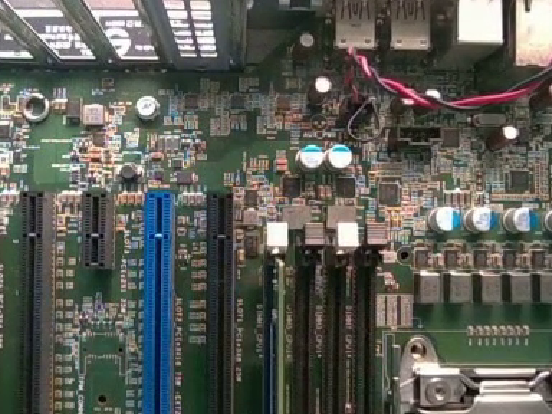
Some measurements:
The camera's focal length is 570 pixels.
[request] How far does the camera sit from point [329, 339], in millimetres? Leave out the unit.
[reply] 191
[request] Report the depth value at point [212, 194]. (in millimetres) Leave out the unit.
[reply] 186
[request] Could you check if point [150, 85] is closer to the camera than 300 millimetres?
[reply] Yes
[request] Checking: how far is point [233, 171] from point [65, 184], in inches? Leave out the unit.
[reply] 2.3
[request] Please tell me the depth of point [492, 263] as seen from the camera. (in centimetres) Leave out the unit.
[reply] 19.8
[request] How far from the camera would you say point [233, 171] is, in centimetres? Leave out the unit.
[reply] 19.5
